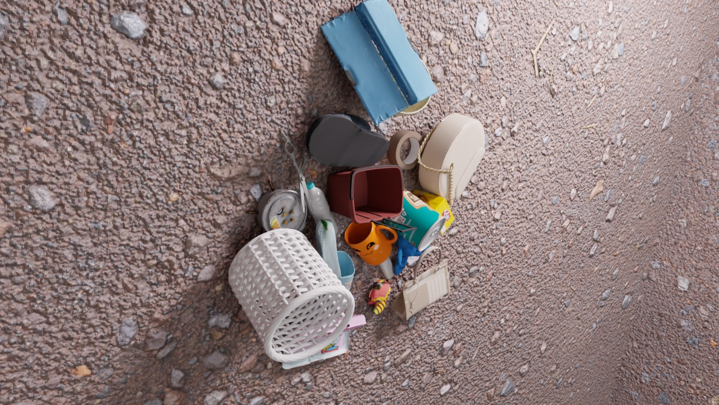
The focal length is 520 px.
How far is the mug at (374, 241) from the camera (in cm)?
121.9
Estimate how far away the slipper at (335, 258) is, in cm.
113.6
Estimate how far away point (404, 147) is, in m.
1.237
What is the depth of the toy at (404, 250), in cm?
131.7
